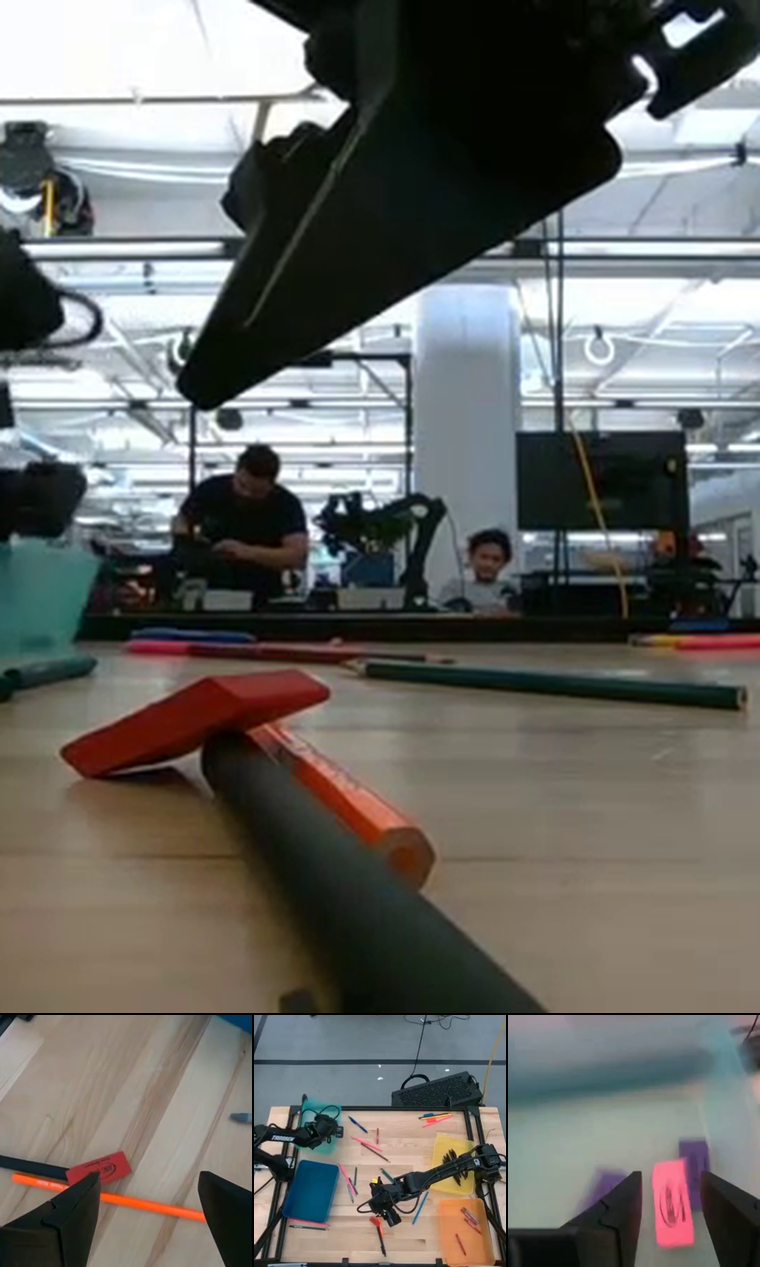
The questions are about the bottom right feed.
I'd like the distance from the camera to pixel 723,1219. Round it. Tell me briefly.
Roughly 8cm.
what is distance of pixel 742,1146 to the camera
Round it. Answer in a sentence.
The depth is 16cm.
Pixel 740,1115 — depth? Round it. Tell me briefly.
About 17cm.
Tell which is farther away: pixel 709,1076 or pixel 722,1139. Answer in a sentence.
That's pixel 709,1076.
